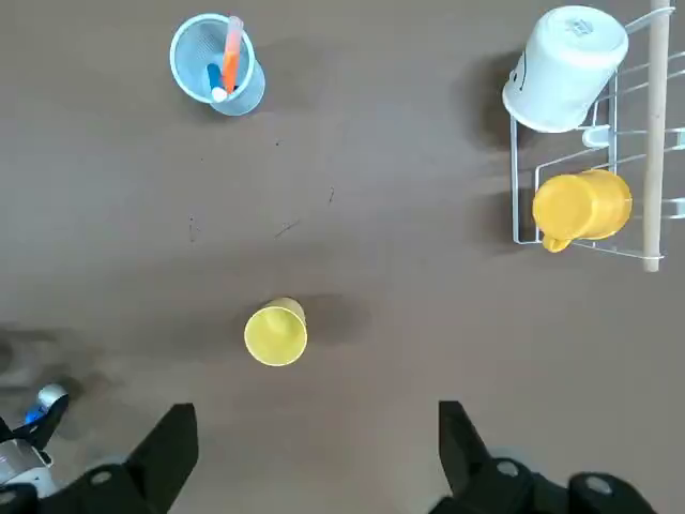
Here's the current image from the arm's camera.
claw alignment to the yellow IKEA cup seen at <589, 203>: 24 centimeters to the right / 8 centimeters up
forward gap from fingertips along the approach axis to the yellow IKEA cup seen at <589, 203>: 25 centimeters
